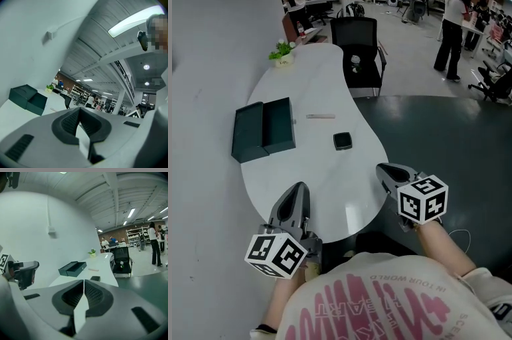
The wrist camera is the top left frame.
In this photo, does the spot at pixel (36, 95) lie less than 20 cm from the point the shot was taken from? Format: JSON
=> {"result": false}
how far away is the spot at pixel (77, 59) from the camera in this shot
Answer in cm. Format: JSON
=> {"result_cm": 255.5}
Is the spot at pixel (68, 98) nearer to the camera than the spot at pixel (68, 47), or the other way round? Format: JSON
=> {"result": "spot at pixel (68, 47)"}
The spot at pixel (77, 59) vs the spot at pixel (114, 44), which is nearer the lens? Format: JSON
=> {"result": "spot at pixel (114, 44)"}
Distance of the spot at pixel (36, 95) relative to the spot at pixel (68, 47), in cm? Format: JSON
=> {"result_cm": 128.4}
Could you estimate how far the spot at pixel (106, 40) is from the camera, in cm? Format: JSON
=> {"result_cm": 107.9}
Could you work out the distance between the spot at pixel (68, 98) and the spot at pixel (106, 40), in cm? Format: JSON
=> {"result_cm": 228.8}
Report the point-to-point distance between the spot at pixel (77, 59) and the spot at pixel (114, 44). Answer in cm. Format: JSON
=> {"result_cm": 194.8}
